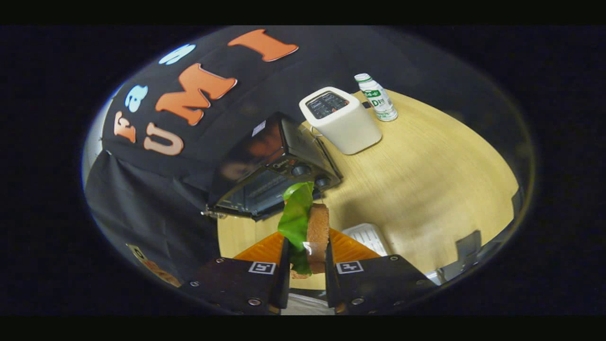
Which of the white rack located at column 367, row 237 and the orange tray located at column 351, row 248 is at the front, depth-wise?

orange tray

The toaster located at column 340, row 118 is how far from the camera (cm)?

28.5

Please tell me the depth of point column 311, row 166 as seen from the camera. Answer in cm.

29.6

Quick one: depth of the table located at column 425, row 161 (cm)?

26.4

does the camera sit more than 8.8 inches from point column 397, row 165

yes

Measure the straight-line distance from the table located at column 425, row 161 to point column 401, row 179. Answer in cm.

7.7

